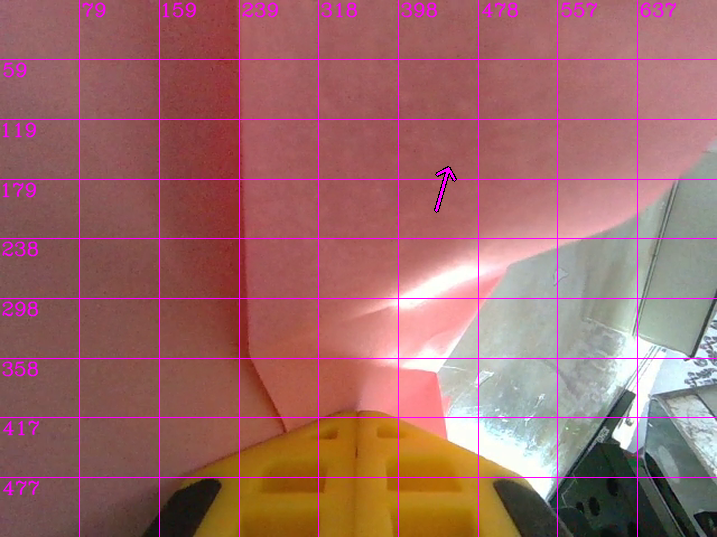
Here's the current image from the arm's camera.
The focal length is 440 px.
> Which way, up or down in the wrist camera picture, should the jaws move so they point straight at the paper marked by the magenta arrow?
up
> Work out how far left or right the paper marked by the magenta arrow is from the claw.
right 16 millimeters
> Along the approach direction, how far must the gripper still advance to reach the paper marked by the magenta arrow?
approx. 5 millimeters
